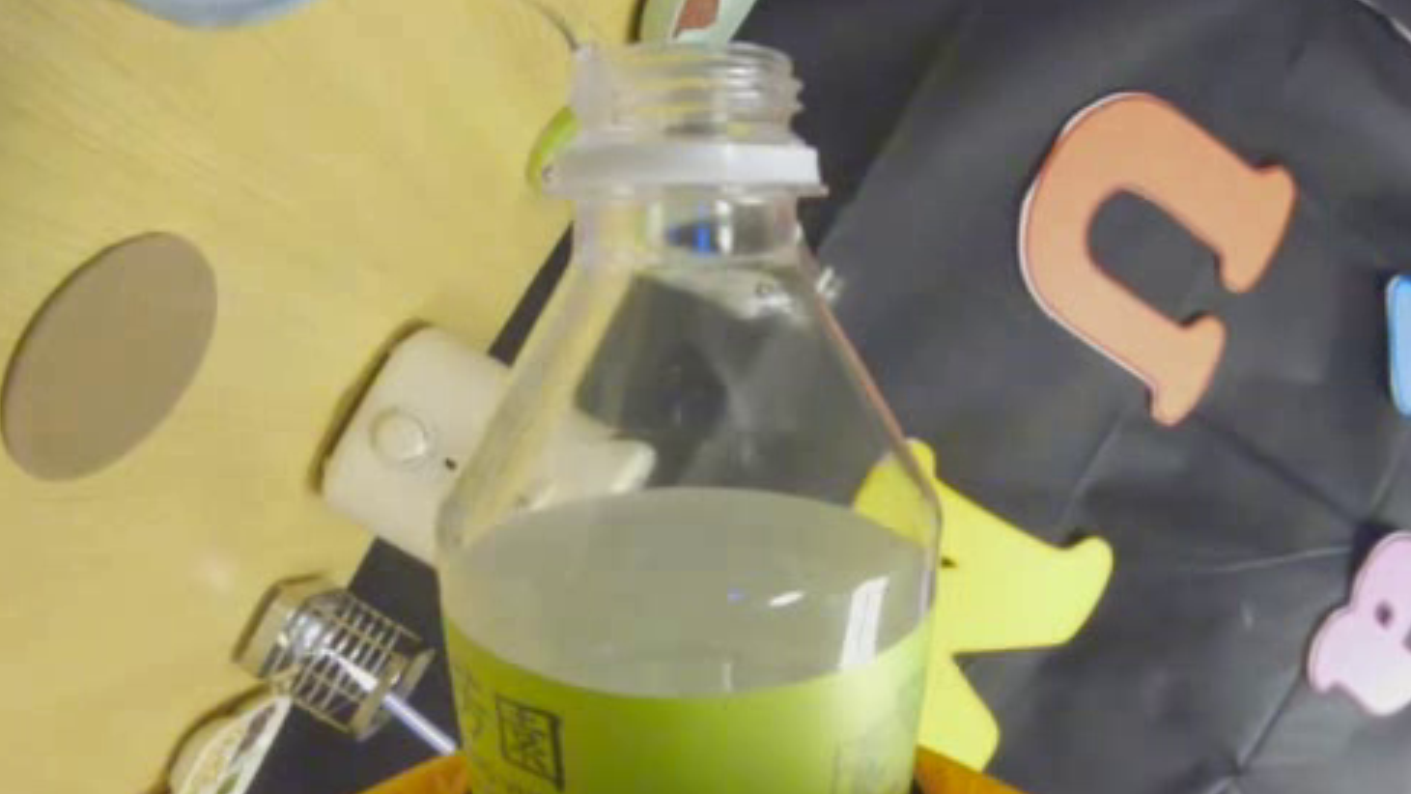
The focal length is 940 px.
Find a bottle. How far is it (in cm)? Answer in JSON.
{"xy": [688, 589], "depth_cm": 9.6}
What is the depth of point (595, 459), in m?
0.103
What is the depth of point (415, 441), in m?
0.536
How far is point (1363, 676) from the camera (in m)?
0.888
